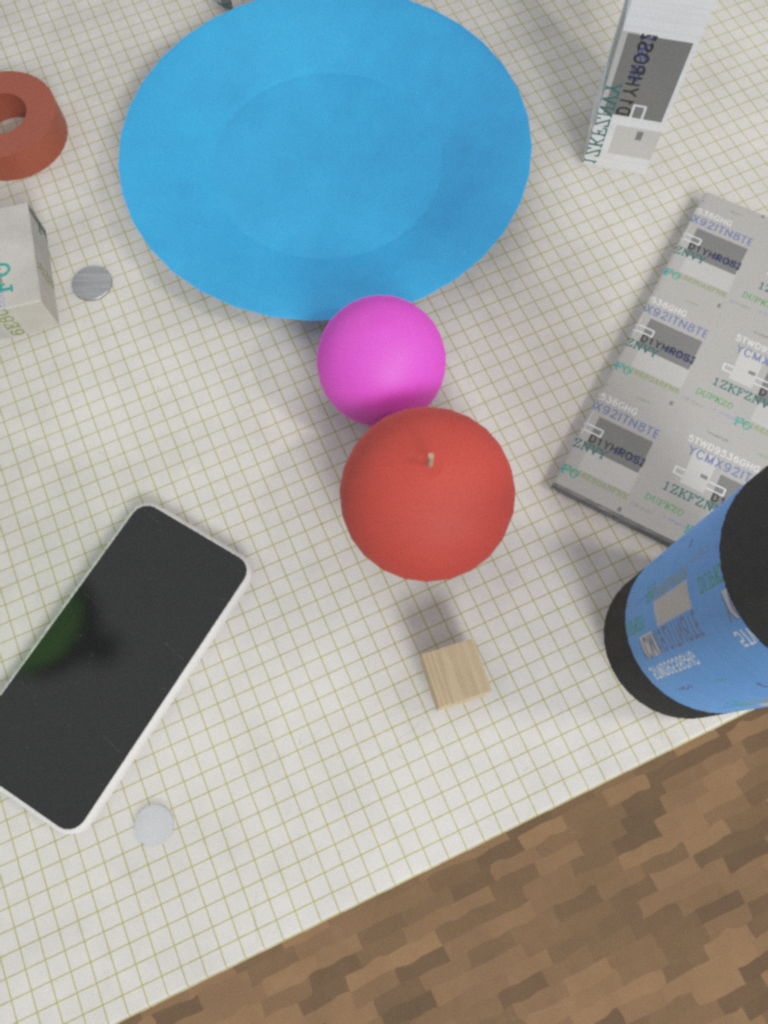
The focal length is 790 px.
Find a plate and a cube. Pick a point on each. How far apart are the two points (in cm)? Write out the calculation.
Plate: pixel (324, 154), depth: about 48.7 cm
Cube: pixel (455, 674), depth: about 36.5 cm
Gap in the image plane: about 30.4 cm
Depth gap = 48.7 - 36.5 = 12.2 cm
Straight-line distance = sqrt(gap in the image plane^2 + depth gap^2) = sqrt(30.4^2 + 12.2^2) = 32.8 cm
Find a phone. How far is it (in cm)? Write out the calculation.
Position in the image: (113, 664)
Edge pixels: (17, 801), (197, 528)
Size in the image = sqrt((197 - 17)^2 + (801 - 528)^2) = 327 px
Physical size: about 15.2 cm
Depth = focal length * physical size / size in the image = 790 * 15.2 / 327 = 36.7 cm
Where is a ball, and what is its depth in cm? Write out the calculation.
Position in the image: (380, 358)
Edge pixels: (319, 378), (440, 335)
Size in the image = sqrt((440 - 319)^2 + (378 - 335)^2) = 128 px
Physical size: about 6.4 cm
Depth = focal length * physical size / size in the image = 790 * 6.4 / 128 = 39.5 cm
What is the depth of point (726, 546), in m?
0.248
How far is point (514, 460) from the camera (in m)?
0.426
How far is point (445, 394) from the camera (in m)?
0.439
